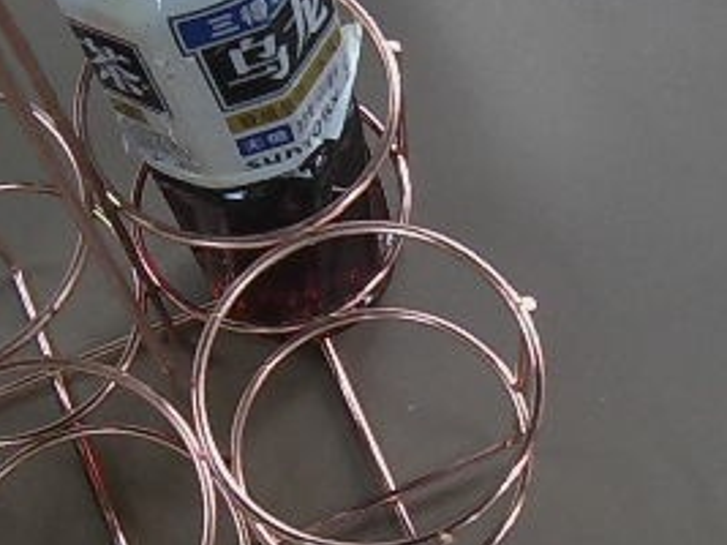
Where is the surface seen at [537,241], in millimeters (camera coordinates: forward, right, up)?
(448, 61, 11)

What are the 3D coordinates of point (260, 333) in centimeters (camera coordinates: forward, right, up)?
(41.0, -3.3, -2.0)

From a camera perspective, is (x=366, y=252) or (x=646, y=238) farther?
(x=646, y=238)

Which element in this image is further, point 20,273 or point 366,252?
point 20,273

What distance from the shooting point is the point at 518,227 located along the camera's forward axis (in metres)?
0.450

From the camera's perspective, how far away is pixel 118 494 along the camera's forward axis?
0.419 meters

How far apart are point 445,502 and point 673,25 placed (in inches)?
7.93

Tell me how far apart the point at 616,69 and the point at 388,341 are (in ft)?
0.444

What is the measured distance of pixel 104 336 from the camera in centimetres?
44.0

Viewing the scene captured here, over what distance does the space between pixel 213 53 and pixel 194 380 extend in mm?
77

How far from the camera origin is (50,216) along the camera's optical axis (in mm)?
463

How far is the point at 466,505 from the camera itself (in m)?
0.410

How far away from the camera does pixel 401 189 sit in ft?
1.355

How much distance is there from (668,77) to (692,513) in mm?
164

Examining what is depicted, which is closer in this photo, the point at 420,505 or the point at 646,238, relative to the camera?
the point at 420,505

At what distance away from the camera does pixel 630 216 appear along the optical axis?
1.474 feet

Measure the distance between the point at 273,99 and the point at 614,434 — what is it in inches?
6.92

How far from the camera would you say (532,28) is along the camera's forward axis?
0.484 meters

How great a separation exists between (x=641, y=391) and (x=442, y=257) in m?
0.084

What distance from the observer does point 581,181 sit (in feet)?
1.497

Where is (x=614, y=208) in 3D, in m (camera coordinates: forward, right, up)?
(0.451, 0.089, 0.023)
